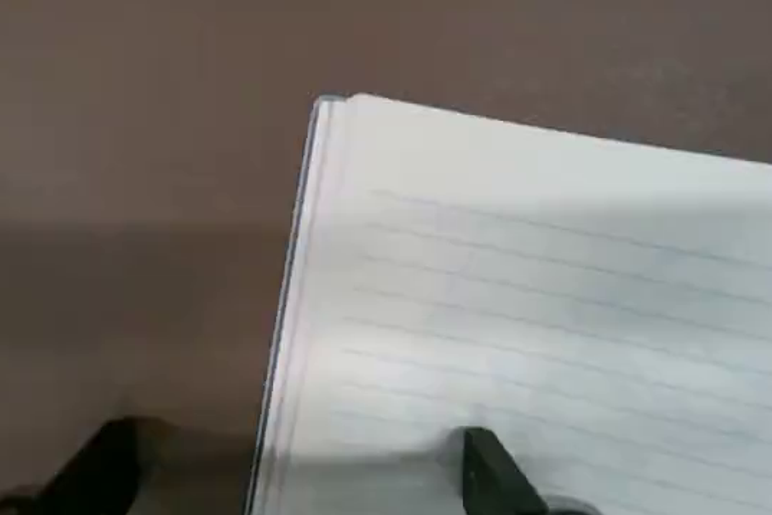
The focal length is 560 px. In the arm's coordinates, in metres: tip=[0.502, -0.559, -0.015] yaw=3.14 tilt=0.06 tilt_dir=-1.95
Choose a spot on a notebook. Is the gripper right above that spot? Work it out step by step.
Notebook: pixel (575, 295)
Where the gripper would land: (303, 430)
Offset right in the image ≈ 0.067 m
Offset up in the image ≈ 0.040 m
Image right, in the arm's axes = (cos(yaw), sin(yaw)) = (cos(3.14), sin(3.14)) = (-1.000, 0.002)
Image up, in the arm's axes = (-sin(yaw), cos(yaw)) = (-0.002, -1.000)
Move = offset right × image right + offset up × image up = 0.067 × (-1.000, 0.002) + 0.040 × (-0.002, -1.000) = (-0.067, -0.040) m
Target = tip + move = (0.502, -0.559) + (-0.067, -0.040) = (0.435, -0.599) m
Length of the move = √((-0.067)² + (-0.040)²) = 0.078 m
Lined up (within 0.02 m)? 0.078 ≥ 0.02, so no
